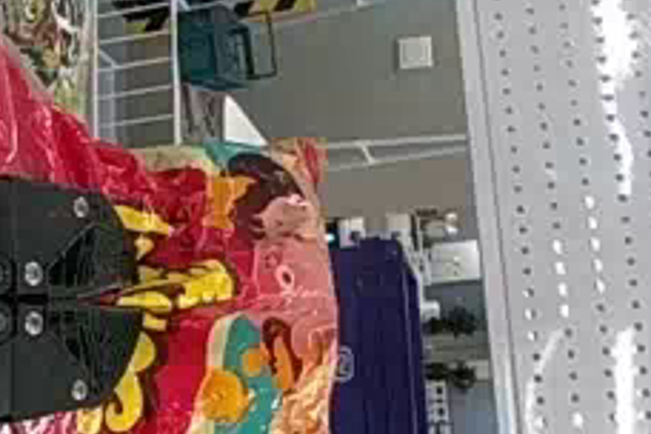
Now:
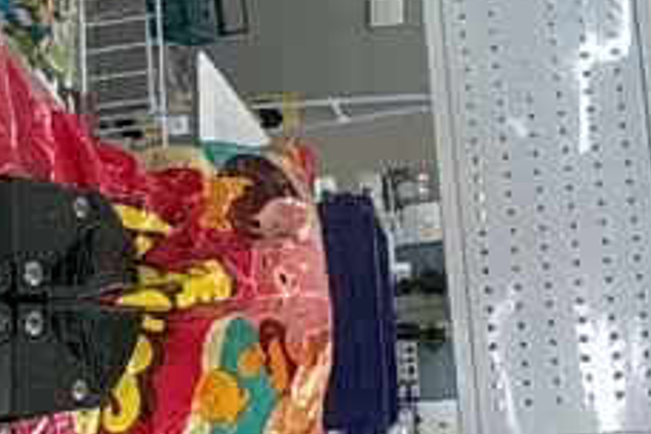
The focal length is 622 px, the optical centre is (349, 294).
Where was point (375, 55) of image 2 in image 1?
[404, 100]
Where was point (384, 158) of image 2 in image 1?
[412, 201]
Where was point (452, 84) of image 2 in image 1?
[492, 126]
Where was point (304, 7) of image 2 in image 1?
[332, 51]
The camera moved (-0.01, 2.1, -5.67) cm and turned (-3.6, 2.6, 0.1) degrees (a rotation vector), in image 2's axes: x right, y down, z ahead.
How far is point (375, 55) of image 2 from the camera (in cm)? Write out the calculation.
Match in image 1: (404, 100)
Lens distortion: small
With the camera's turn undone = (404, 100) rotated by (3.6, -2.6, -0.1) degrees = (376, 57)
Shift in y = 57 - 55 = 2 px, too small to triangulate
Estimated depth: about 231.0 cm
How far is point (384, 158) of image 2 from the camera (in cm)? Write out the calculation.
Match in image 1: (412, 201)
Lens distortion: small
With the camera's turn undone = (412, 201) rotated by (3.6, -2.6, -0.1) degrees = (384, 161)
Shift in y = 161 - 158 = 3 px, too small to triangulate
Estimated depth: about 253.4 cm
